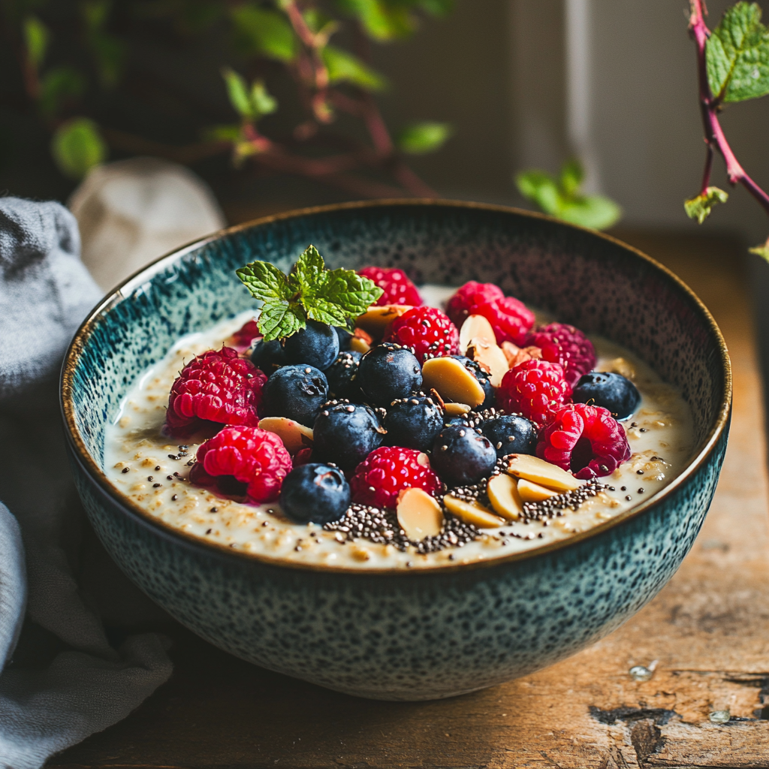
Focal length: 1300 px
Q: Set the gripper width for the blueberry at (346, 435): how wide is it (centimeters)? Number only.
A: 1.6
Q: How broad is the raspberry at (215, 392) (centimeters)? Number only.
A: 1.8
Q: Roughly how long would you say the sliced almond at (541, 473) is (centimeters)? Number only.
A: 1.7
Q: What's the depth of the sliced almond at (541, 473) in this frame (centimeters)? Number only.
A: 29.8
